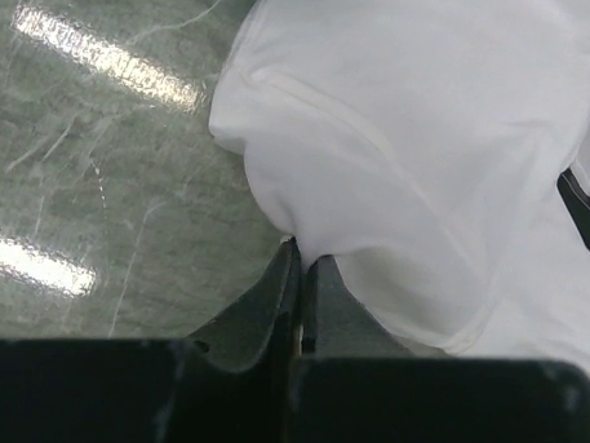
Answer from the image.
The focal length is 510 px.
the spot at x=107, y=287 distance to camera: 26.4 cm
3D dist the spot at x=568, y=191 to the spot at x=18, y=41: 33.0 cm
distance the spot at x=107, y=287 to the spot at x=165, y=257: 3.2 cm
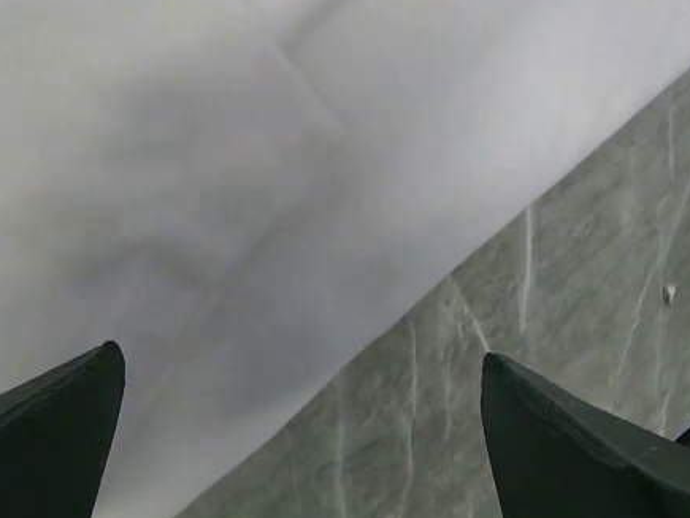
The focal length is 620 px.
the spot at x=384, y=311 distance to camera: 20.9 cm
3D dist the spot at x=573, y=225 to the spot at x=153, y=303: 15.9 cm
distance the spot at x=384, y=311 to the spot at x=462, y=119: 6.9 cm
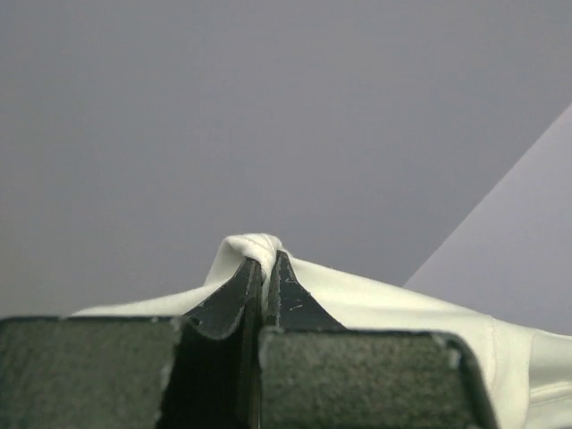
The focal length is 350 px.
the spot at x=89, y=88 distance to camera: 37.2 cm
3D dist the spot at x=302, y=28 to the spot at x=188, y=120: 17.8 cm
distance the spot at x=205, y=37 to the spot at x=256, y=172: 19.8 cm
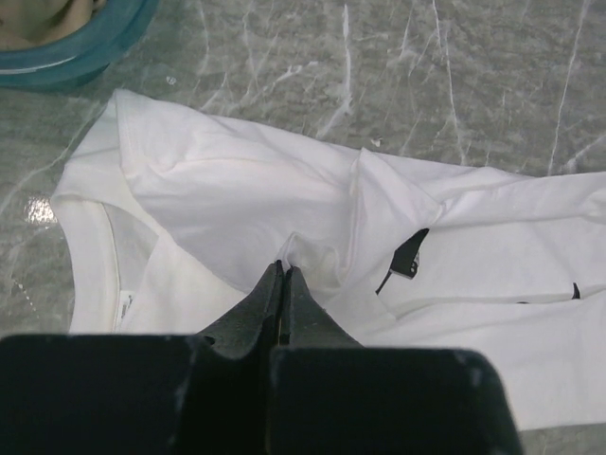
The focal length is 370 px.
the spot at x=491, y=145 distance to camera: 36.6 cm
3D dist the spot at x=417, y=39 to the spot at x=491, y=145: 12.7 cm
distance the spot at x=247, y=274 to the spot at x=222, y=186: 6.4 cm
